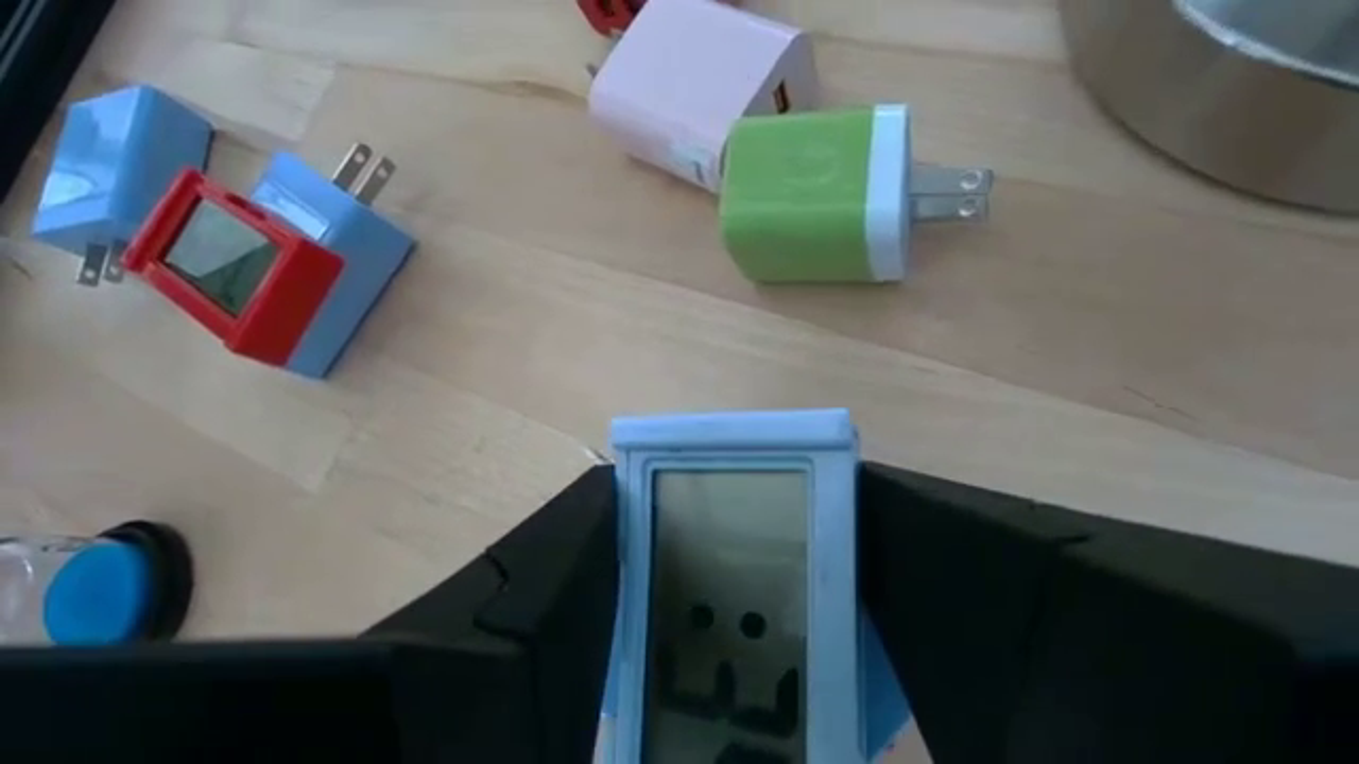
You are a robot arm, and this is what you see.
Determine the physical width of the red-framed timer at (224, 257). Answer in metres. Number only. 0.034
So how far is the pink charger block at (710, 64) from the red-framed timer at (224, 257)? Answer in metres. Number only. 0.141
